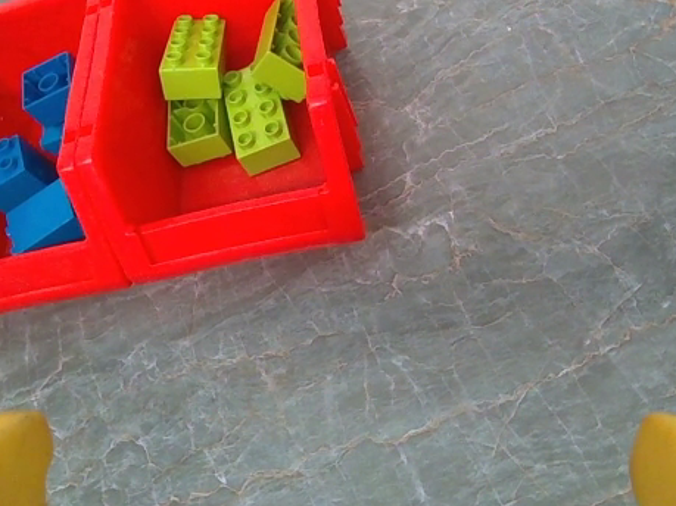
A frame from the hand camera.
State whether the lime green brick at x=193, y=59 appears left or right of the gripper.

Left

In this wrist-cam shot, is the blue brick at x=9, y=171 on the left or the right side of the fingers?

Left

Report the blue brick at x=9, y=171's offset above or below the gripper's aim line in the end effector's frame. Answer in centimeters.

4.3 centimeters down

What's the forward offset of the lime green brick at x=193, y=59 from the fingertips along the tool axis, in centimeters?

25.6 centimeters

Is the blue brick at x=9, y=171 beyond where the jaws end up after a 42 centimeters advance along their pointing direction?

No

